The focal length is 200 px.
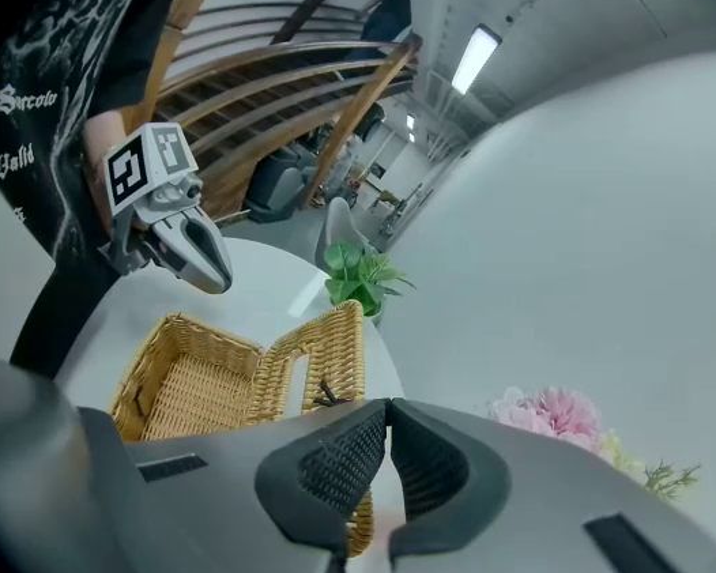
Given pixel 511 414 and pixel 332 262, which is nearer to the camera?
pixel 511 414

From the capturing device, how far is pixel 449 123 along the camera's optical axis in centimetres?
305.2

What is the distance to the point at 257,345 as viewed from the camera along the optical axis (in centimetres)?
21.7

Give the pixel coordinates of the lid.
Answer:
(311, 355)

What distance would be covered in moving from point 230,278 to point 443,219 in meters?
1.358

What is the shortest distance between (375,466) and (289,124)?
2044 mm

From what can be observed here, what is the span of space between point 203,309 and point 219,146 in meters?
1.509

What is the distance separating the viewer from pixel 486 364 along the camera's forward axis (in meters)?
0.332

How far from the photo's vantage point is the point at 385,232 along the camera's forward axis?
12.304ft

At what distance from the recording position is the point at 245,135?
1.286 meters

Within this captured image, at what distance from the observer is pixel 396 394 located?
1.247 feet

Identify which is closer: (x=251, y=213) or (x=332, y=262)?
(x=332, y=262)

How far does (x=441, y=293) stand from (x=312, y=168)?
1.903m

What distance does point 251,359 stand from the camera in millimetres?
227

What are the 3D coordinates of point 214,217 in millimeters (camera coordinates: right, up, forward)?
(-1143, 550, 1473)

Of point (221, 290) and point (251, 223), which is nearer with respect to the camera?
point (221, 290)

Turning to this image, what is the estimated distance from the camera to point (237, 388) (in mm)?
239

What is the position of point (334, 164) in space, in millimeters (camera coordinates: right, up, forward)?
(-367, 1713, 2705)
